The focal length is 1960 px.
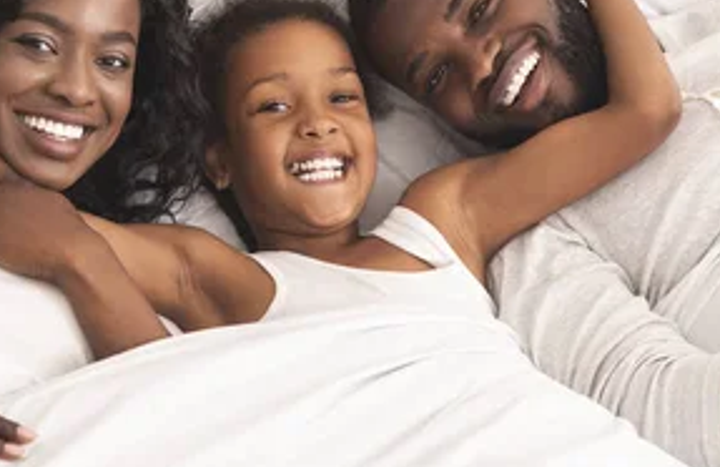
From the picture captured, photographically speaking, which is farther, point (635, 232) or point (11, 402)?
point (635, 232)

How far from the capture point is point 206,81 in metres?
2.02

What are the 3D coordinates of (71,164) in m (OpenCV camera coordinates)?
(-0.27, -0.06, 1.81)

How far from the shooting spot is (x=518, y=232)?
198cm

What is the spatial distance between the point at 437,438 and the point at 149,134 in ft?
1.74

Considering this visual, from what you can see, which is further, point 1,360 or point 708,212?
point 708,212

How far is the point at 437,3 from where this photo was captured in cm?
202

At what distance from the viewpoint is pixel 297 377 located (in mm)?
1621

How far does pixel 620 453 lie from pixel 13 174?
0.61 meters

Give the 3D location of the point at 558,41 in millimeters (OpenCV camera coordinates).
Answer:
(205, -199, 2037)

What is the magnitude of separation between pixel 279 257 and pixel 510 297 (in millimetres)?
229

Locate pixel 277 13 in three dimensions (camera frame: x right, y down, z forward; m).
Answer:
(-0.08, -0.23, 2.01)

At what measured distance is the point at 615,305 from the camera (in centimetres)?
187

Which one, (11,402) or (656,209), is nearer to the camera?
(11,402)

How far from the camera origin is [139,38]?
194cm

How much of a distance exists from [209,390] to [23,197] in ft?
0.96

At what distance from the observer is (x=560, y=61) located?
2034 mm

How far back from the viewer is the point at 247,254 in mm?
1909

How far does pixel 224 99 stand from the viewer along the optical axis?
1984 millimetres

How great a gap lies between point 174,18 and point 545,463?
0.64 m

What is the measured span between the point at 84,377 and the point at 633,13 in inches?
31.3
